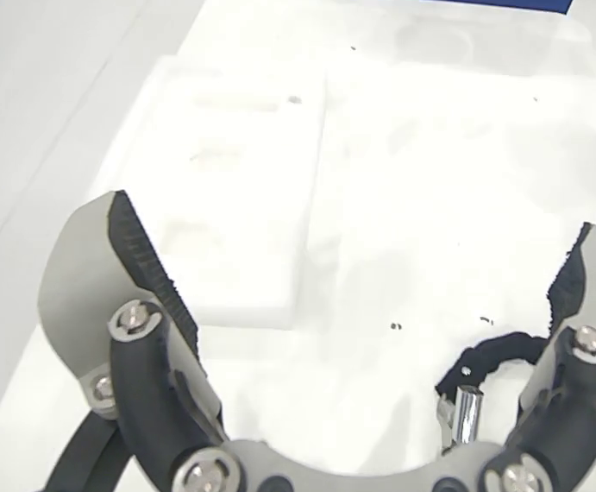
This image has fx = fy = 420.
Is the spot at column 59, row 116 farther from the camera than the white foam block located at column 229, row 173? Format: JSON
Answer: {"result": true}
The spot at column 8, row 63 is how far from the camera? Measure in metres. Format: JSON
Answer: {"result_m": 1.529}
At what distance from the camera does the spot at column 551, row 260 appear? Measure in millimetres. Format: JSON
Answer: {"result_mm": 371}
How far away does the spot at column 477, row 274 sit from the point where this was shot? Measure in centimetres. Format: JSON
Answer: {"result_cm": 37.2}
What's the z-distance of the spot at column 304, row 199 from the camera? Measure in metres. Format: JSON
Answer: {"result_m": 0.386}
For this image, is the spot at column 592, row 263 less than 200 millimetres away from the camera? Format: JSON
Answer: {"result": true}
